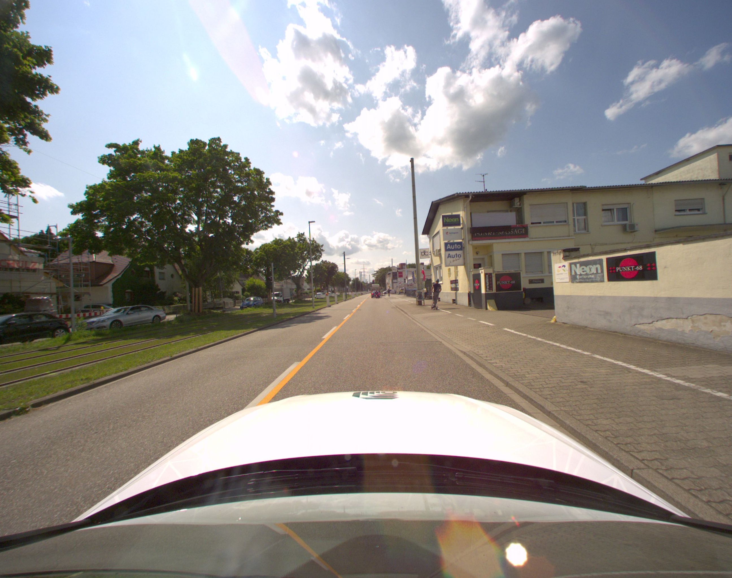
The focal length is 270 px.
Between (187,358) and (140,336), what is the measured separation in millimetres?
7717

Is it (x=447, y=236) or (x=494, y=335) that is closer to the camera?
(x=494, y=335)

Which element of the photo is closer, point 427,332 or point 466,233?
point 427,332

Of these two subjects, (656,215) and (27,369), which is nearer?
(27,369)

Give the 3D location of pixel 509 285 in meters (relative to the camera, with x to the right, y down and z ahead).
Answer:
(7.57, -0.10, 14.99)

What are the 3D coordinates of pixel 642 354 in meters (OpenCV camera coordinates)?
(4.86, 1.18, 4.90)

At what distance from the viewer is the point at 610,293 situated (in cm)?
695

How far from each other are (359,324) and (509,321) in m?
5.89

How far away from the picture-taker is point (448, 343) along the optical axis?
737cm

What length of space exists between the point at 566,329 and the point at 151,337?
50.8ft

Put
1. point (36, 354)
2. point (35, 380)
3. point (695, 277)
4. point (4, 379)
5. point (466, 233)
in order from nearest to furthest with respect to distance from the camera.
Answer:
point (695, 277) < point (35, 380) < point (4, 379) < point (36, 354) < point (466, 233)

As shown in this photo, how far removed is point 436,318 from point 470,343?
601 centimetres

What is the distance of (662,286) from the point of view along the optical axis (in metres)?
5.68

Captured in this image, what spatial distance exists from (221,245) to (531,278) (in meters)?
22.4

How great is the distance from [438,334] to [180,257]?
24519mm

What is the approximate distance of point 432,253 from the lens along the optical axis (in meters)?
27.1

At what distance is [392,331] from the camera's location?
965 centimetres

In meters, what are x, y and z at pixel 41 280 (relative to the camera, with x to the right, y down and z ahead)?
(-28.64, -0.59, 23.81)

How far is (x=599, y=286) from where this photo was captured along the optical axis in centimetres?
724

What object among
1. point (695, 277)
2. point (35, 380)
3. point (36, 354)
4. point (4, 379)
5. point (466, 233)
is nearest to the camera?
point (695, 277)

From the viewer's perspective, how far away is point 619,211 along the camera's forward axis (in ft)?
62.8

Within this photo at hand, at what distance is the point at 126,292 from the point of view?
3227 cm

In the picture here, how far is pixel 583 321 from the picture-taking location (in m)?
7.91
